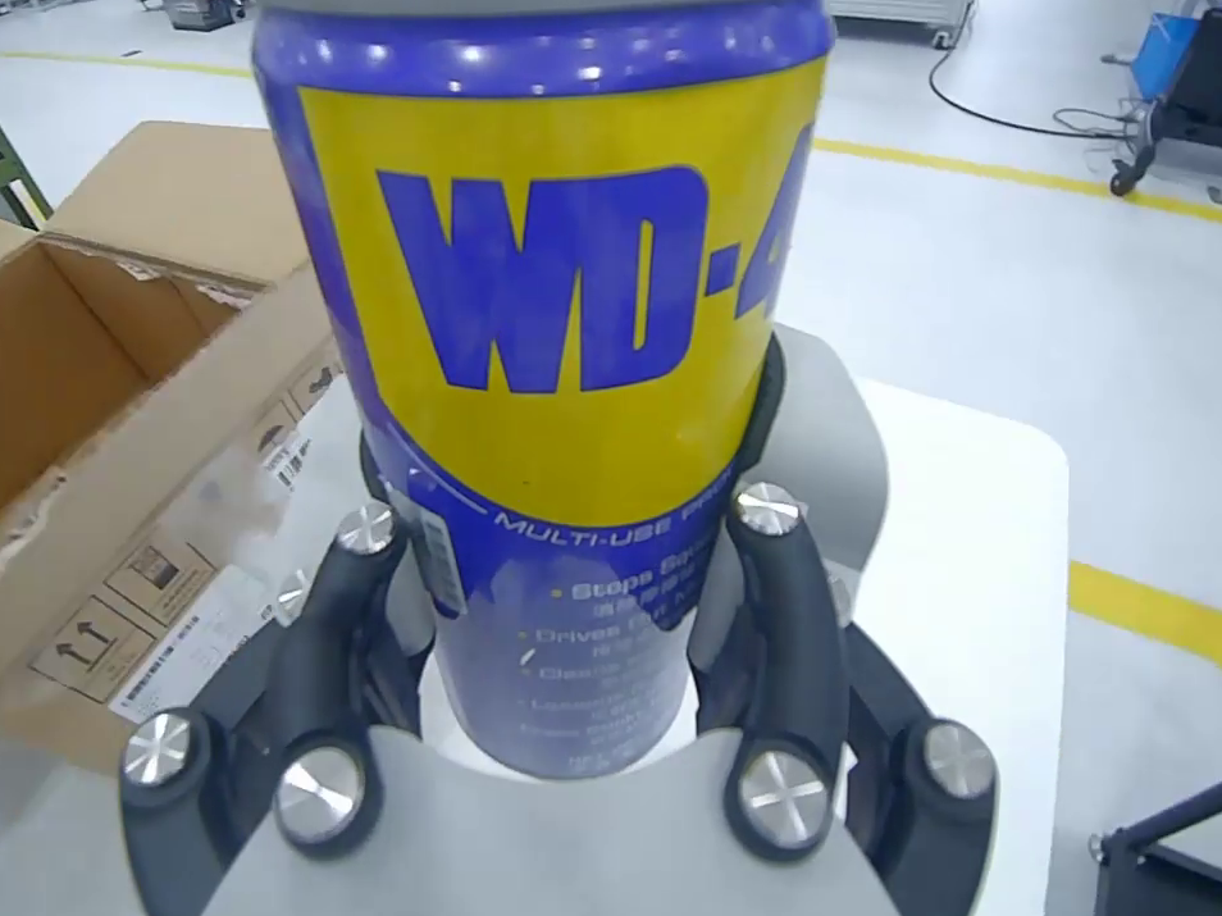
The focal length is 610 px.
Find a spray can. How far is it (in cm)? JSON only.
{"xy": [539, 49], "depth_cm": 5.1}
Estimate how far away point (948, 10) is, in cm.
249.5
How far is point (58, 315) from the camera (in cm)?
47.5
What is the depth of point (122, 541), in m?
0.24
